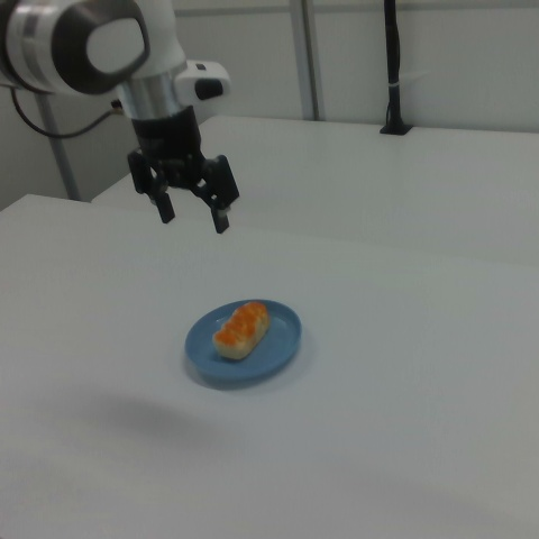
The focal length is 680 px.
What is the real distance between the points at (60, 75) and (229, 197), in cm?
25.4
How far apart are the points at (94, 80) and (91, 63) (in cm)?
1.8
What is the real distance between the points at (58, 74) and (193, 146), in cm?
19.6
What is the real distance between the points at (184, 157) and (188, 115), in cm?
5.3
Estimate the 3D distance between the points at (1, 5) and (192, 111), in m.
0.229
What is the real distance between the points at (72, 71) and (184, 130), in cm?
17.0
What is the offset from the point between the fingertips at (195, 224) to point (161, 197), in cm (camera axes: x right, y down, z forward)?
-4.6, -3.6, -0.2
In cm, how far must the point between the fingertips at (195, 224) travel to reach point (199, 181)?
7.5
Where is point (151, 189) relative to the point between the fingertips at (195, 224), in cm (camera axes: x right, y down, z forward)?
-5.9, -4.6, -0.6
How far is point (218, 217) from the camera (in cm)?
87.0
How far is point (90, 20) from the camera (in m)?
0.657
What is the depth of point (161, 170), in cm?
85.3
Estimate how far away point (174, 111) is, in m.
0.796
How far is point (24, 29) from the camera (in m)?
0.674
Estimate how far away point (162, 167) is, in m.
0.855
